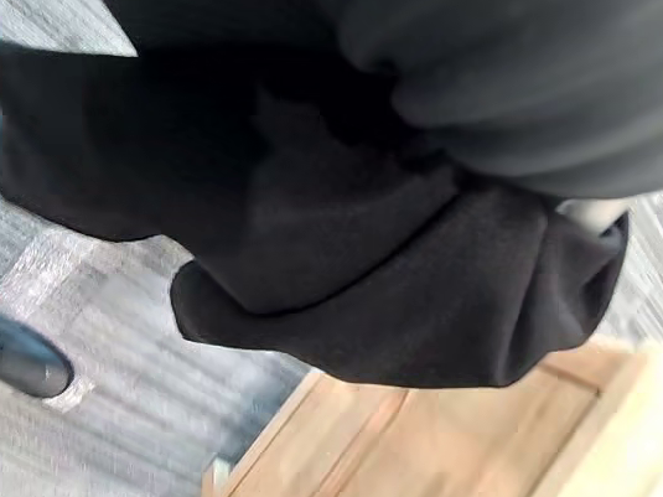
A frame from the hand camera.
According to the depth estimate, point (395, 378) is 100 mm from the camera.
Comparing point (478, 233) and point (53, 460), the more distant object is point (53, 460).
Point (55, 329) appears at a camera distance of 562 mm.
